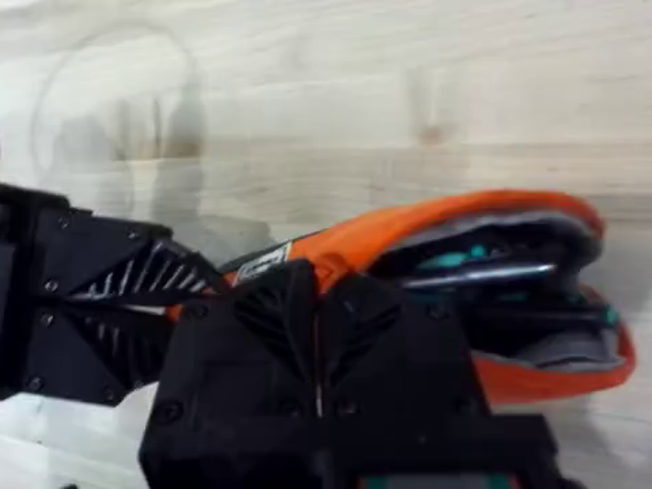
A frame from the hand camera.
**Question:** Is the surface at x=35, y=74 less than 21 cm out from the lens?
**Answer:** no

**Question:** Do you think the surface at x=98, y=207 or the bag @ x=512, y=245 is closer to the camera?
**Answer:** It looks like the bag @ x=512, y=245 is nearer.

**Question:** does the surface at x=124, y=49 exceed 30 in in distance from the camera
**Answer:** no

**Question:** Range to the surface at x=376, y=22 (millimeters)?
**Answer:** Depth: 302 mm.

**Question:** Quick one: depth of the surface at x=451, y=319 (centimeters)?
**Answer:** Estimated at 13.9 cm.

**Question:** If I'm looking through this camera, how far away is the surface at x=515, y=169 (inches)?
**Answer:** 10.7 in or so.

